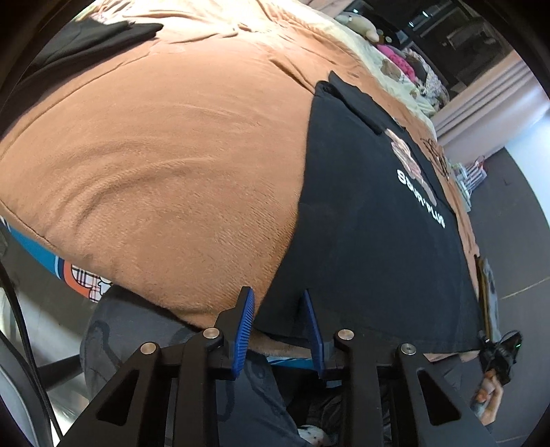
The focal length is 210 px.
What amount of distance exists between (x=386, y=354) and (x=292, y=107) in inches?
10.61

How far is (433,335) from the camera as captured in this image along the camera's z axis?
20.1cm

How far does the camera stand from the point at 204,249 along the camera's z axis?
0.379 ft

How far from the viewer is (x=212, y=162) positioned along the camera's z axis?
0.452ft

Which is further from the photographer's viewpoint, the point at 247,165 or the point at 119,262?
the point at 247,165

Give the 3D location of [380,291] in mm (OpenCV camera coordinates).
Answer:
(97, 49, 176)

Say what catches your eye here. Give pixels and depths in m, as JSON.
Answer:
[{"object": "black T-shirt", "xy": [371, 220], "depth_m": 0.205}, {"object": "brown blanket", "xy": [165, 151], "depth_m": 0.120}]

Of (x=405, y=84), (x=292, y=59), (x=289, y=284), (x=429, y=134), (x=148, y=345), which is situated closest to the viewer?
(x=148, y=345)

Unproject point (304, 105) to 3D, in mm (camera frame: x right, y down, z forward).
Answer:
(39, -183, 251)

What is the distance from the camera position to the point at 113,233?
0.091 m

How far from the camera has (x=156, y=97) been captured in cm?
13.6

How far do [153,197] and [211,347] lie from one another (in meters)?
0.089

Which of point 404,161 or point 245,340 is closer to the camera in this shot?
point 245,340

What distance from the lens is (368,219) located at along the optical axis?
0.202 metres

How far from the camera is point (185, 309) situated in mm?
101

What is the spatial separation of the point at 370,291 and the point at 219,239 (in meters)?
0.133

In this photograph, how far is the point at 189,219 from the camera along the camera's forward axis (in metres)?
0.116

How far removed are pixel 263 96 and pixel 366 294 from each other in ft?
0.791
